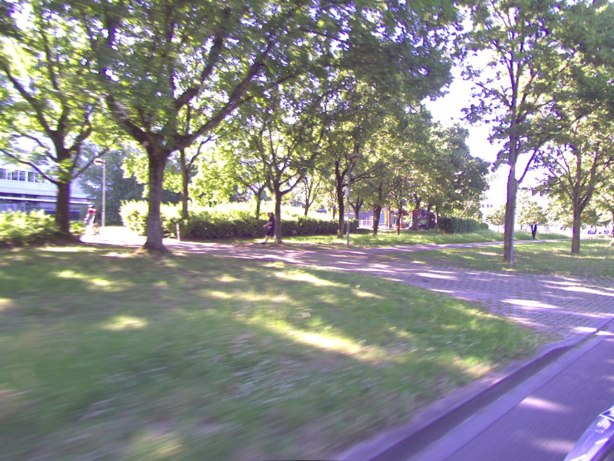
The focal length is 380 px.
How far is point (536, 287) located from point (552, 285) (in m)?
0.73

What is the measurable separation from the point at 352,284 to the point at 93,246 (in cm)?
1180

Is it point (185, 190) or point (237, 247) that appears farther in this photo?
point (185, 190)

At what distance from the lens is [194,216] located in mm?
23193

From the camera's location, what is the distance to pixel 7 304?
5.33m

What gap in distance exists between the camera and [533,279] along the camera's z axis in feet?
34.2

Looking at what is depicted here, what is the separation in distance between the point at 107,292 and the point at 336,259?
328 inches

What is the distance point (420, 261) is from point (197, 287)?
8.72 meters

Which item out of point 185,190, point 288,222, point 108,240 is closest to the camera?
point 108,240

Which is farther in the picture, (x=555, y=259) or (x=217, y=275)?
(x=555, y=259)

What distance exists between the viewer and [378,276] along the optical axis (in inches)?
361

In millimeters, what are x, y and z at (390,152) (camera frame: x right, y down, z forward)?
(5327, -4777, 24294)

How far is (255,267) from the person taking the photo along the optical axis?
384 inches

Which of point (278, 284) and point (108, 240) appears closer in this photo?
point (278, 284)

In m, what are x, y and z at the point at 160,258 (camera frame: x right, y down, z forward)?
(-4.09, 0.75, 10.63)

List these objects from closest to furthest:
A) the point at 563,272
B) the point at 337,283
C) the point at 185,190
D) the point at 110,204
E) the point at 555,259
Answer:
the point at 337,283 → the point at 563,272 → the point at 555,259 → the point at 185,190 → the point at 110,204

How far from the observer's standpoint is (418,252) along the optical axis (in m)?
16.5

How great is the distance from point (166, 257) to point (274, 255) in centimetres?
416

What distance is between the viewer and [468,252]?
55.7ft

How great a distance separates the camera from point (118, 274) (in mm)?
8103

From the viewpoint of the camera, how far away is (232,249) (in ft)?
51.5

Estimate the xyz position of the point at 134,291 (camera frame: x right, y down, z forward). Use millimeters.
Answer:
(-2961, 996, 6525)

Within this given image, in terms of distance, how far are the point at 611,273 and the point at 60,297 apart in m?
14.4
